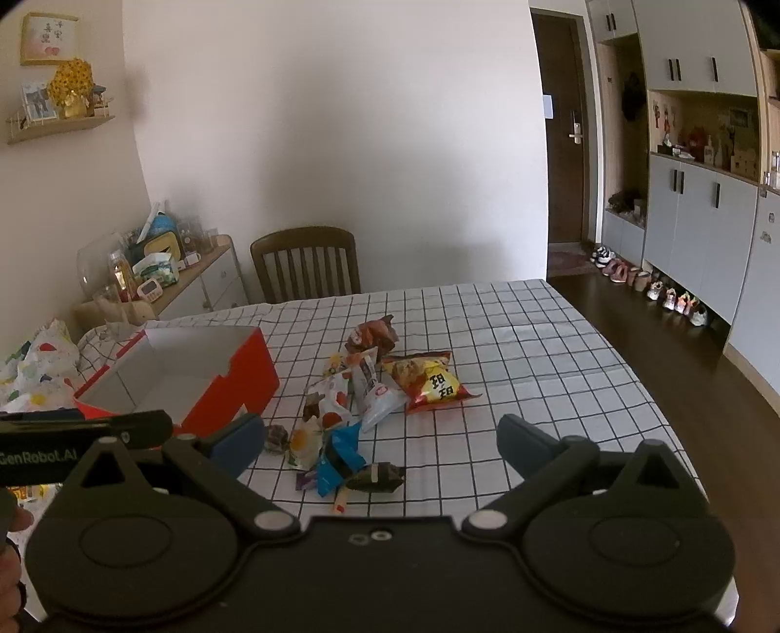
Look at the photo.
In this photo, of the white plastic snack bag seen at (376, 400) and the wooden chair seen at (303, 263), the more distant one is the wooden chair.
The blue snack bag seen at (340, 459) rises 4.7 centimeters from the table.
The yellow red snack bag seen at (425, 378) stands 6.2 centimeters high.
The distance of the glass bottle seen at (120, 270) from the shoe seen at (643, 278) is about 282.7 centimeters.
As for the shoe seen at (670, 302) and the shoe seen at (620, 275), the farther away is the shoe seen at (620, 275).
